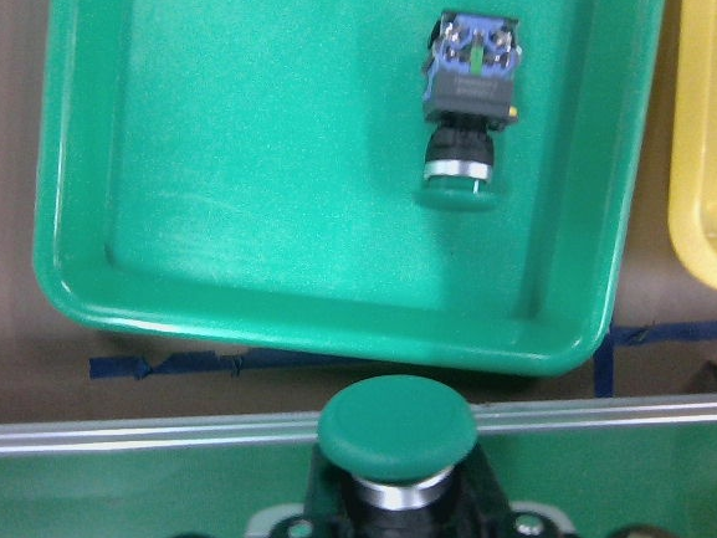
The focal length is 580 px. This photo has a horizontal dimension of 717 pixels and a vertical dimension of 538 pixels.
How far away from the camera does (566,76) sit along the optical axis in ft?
0.88

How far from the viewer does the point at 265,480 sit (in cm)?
21.3

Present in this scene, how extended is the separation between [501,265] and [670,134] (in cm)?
10.0

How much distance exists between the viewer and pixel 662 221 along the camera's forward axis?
0.922ft

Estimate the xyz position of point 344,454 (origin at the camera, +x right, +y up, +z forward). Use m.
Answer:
(-0.003, -0.042, 0.132)

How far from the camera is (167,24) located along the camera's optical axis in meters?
0.26

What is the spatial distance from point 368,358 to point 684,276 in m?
0.16

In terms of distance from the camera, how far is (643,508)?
222 mm

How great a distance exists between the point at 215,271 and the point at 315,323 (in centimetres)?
5.5

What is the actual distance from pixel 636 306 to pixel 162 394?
0.24 metres

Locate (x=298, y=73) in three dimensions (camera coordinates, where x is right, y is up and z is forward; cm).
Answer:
(-2.7, 8.9, 26.3)

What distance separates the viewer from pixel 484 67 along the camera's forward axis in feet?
0.78

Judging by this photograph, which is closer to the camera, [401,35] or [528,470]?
[528,470]

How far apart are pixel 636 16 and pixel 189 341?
246 millimetres

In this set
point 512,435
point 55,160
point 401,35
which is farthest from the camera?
point 401,35

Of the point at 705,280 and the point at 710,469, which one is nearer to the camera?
the point at 710,469

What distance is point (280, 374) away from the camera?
28.0 centimetres

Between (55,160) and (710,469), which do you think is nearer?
(710,469)

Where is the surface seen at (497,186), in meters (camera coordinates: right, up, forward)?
(0.066, 0.039, 0.273)

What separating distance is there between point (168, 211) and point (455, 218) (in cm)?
13.4

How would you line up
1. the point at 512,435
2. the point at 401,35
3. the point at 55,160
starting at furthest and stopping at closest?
the point at 401,35 → the point at 55,160 → the point at 512,435

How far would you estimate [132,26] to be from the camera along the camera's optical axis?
256 millimetres

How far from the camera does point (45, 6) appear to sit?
255mm
